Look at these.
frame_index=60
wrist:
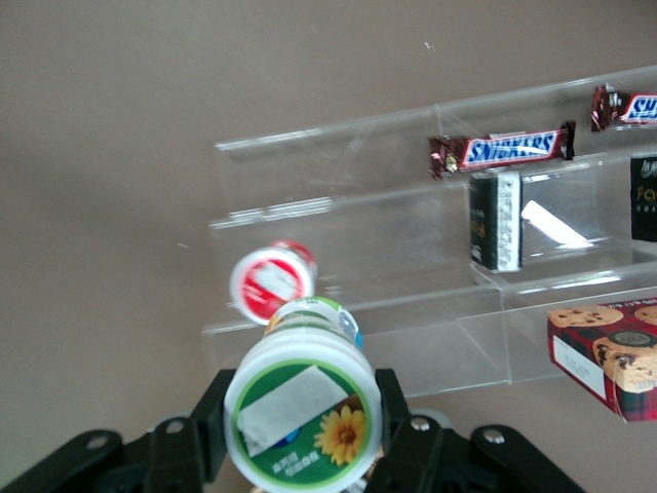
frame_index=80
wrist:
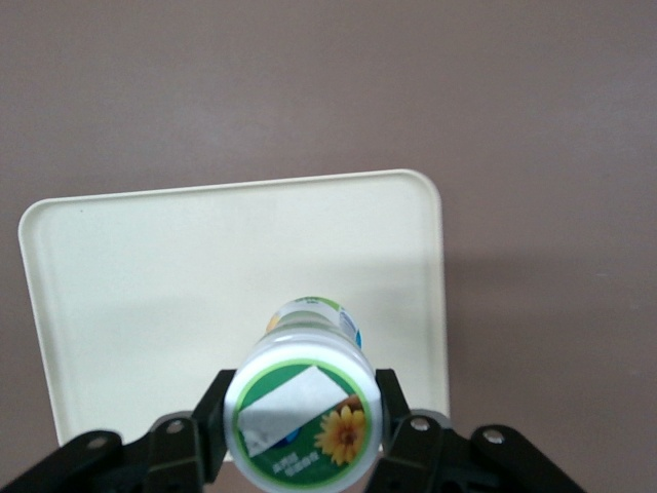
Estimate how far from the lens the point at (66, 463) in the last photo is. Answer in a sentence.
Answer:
The distance from the camera to the point at (66, 463) in the last photo comes out to 0.091 m.
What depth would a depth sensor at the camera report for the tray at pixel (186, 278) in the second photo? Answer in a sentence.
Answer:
The distance between the lens and the tray at pixel (186, 278) in the second photo is 0.377 m.
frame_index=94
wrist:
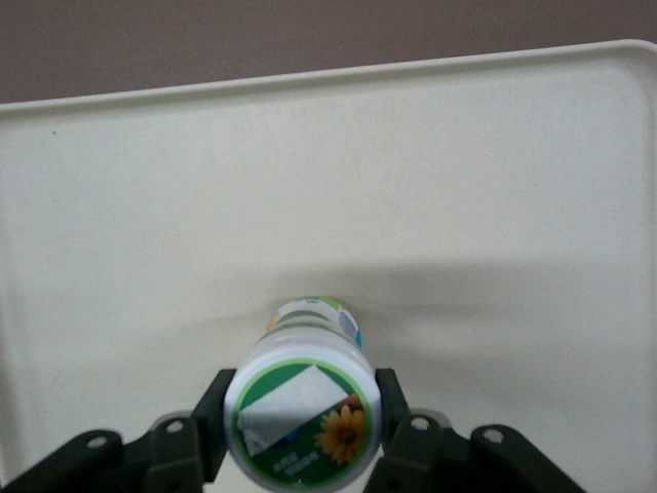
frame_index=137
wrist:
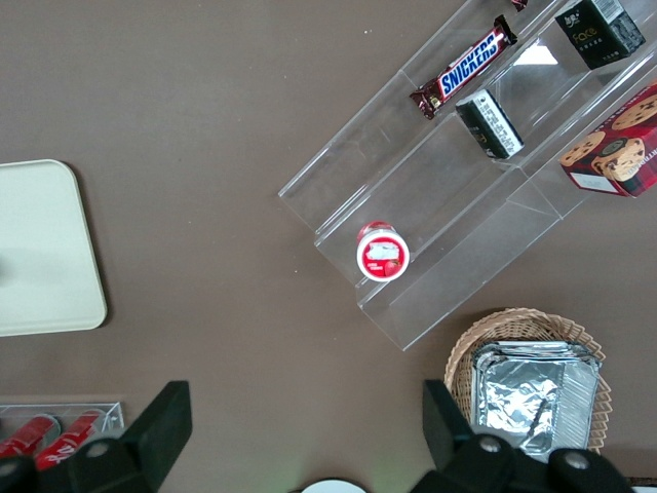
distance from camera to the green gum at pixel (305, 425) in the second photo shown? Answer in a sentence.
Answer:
Measured from the camera, the green gum at pixel (305, 425) in the second photo shown is 0.129 m away.
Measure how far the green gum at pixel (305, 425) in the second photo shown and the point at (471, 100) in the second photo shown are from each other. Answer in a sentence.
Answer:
The 3D distance between the green gum at pixel (305, 425) in the second photo shown and the point at (471, 100) in the second photo shown comes to 0.322 m.
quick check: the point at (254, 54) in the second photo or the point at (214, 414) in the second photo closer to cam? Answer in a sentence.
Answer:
Comparing how far the point at (254, 54) in the second photo and the point at (214, 414) in the second photo are from the camera, the nearer is the point at (214, 414) in the second photo.
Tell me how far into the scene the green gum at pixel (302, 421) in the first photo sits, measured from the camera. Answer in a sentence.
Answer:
The camera is separated from the green gum at pixel (302, 421) in the first photo by 0.128 m.
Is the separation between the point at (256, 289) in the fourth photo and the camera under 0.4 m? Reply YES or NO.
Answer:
NO
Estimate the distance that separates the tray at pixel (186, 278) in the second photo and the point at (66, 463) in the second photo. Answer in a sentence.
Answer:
The direct distance between the tray at pixel (186, 278) in the second photo and the point at (66, 463) in the second photo works out to 0.297 m.
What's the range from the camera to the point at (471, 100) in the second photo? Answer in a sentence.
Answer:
Relative to the camera, the point at (471, 100) in the second photo sits at a depth of 0.352 m.
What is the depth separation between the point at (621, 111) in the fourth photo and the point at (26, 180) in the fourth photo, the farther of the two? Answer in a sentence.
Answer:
Along the optical axis, the point at (26, 180) in the fourth photo lies beyond the point at (621, 111) in the fourth photo by 0.203 m.
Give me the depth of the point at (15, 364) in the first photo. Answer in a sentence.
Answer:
The distance from the camera to the point at (15, 364) in the first photo comes out to 0.470 m.
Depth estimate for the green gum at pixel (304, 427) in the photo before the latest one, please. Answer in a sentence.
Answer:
The camera is separated from the green gum at pixel (304, 427) in the photo before the latest one by 0.129 m.
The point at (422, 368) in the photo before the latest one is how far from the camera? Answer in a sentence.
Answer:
The distance from the camera to the point at (422, 368) in the photo before the latest one comes out to 0.225 m.
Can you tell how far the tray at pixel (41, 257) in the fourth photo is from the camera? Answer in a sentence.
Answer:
The distance from the camera to the tray at pixel (41, 257) in the fourth photo is 0.610 m.
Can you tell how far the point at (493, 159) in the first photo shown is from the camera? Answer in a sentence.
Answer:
The image puts the point at (493, 159) in the first photo shown at a depth of 0.386 m.
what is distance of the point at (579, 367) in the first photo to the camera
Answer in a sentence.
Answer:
The point at (579, 367) in the first photo sits 0.258 m from the camera.
